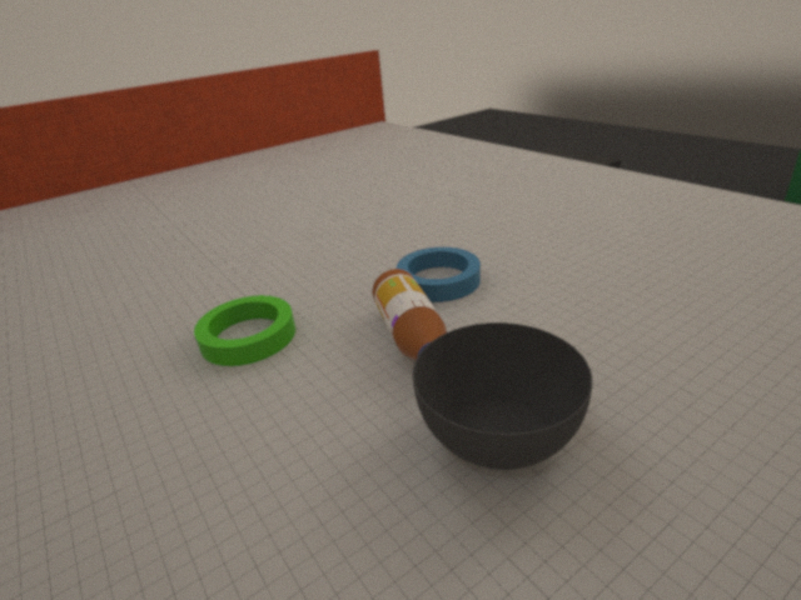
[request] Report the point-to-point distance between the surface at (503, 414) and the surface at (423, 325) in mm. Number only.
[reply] 109
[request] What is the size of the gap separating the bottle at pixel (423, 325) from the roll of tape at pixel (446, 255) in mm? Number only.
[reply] 7
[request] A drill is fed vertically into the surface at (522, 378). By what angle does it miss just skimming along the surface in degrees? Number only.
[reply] 35
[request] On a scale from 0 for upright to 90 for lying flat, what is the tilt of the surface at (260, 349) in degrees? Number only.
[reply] 0
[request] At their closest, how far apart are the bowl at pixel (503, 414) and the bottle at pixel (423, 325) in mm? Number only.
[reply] 15
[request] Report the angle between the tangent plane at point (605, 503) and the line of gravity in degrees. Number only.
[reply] 90
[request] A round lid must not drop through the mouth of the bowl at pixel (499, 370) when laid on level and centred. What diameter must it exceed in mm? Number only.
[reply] 129
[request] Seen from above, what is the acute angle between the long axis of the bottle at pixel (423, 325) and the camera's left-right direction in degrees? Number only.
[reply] 74
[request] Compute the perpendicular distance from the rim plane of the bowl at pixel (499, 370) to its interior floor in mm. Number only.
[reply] 62
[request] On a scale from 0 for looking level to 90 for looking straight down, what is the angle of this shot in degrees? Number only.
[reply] 30
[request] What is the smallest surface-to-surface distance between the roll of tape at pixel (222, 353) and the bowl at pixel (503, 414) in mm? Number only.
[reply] 187
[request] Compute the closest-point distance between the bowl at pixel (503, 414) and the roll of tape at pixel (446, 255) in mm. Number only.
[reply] 153
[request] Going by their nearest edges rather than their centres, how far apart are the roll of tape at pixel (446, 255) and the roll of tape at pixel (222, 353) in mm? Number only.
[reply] 135
